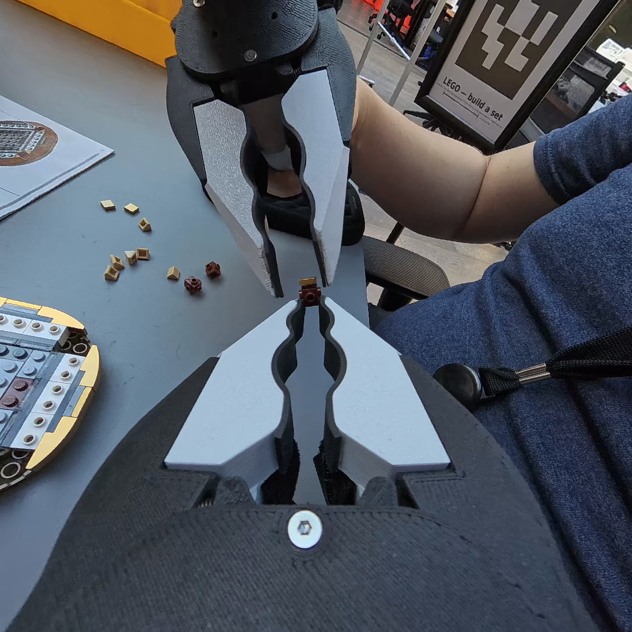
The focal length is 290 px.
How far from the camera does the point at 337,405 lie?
7.7 cm

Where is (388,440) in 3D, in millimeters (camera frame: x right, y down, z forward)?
(17, 30, 68)

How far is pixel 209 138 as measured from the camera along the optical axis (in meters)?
0.145

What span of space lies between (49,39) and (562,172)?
0.558 metres

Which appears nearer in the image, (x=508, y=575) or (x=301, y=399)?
(x=508, y=575)

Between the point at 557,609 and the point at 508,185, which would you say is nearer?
the point at 557,609

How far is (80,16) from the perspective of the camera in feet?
1.197

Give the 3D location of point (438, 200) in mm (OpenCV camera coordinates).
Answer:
(132, -123, 321)

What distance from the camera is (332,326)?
0.111 meters

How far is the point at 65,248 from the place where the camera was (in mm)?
208

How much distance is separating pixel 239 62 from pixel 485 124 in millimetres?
697

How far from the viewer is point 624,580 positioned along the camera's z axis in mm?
121

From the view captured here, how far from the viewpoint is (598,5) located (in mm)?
478

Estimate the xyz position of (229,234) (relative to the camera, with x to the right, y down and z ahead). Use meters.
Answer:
(-0.082, -0.076, 0.277)

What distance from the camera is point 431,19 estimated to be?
2117mm

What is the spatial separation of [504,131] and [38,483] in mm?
848

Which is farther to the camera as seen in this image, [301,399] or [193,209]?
[193,209]

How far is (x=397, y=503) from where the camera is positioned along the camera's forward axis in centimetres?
5.7

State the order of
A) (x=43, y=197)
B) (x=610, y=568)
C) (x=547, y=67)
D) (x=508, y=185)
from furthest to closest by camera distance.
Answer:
1. (x=547, y=67)
2. (x=508, y=185)
3. (x=43, y=197)
4. (x=610, y=568)

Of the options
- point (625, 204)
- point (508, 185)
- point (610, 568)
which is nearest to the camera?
point (610, 568)

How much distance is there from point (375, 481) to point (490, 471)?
1.00 inches

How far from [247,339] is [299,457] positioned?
119 mm

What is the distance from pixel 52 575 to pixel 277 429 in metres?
0.045
